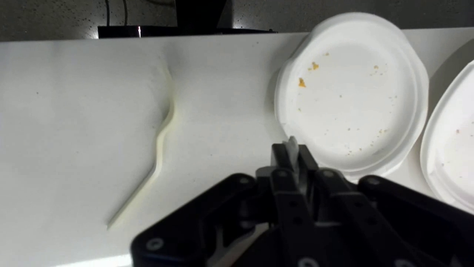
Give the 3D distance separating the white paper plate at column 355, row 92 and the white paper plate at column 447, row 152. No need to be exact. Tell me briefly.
5 in or so.

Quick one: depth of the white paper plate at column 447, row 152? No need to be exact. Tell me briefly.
11 in from the camera.

